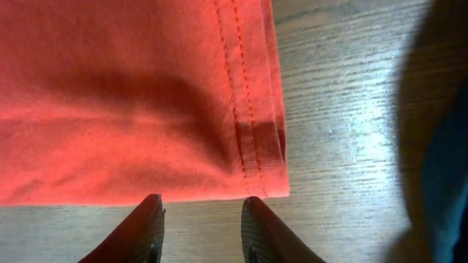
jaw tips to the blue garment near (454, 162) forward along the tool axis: 0.8 cm
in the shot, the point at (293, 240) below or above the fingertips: Below
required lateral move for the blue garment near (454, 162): Right
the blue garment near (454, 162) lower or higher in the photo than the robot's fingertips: Higher
